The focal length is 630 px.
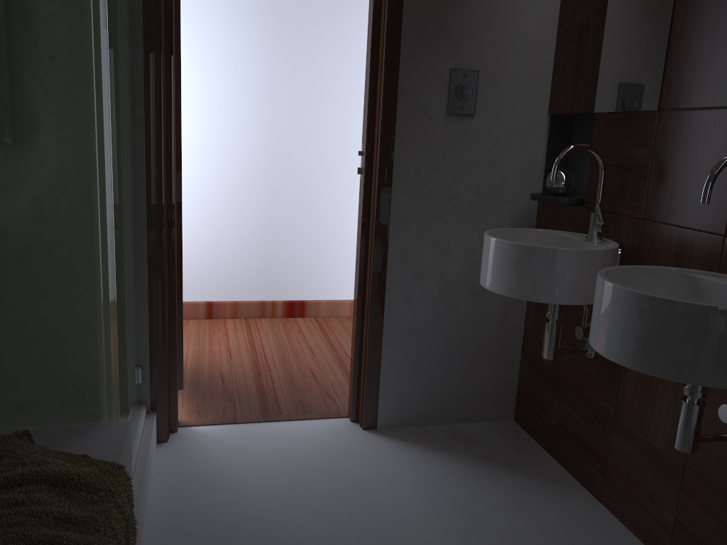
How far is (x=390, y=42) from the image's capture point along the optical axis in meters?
2.22

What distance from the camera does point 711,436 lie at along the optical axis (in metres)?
1.52

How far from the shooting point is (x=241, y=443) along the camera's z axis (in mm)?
2371

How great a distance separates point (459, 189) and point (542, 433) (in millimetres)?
1008

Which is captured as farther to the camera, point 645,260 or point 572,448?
point 572,448

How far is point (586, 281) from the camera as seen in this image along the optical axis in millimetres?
1841

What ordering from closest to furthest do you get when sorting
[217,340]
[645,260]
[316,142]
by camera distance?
[645,260], [217,340], [316,142]

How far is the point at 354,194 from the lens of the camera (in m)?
3.93

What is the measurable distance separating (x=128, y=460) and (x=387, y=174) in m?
1.33

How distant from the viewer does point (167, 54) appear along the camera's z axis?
6.99ft

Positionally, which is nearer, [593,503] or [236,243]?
[593,503]

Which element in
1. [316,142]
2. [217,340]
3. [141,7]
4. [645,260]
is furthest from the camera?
[316,142]

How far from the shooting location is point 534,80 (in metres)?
2.38

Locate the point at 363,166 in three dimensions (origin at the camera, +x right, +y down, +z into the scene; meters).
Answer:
(0.00, -0.40, 2.39)

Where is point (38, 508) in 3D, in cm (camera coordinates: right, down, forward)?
(-55, 40, 106)

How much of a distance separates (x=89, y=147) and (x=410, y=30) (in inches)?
50.4

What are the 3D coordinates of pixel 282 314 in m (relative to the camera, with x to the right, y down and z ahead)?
(-0.51, 0.27, 3.97)

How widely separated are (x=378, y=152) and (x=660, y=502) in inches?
56.8

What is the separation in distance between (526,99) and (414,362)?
43.5 inches

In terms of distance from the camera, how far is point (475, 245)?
2.47 metres

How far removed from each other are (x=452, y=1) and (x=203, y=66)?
1812mm

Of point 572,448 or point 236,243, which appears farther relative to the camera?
point 236,243

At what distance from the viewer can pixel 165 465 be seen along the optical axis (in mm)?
2189
